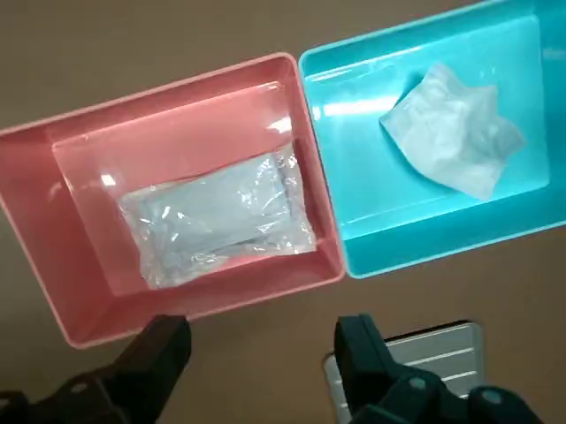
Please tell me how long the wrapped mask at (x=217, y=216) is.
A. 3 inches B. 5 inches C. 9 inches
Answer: C
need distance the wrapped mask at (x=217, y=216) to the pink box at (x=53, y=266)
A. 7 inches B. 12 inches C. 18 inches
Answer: A
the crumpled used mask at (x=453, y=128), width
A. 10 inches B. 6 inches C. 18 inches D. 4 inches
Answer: B
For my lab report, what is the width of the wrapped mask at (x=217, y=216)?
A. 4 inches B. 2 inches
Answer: A
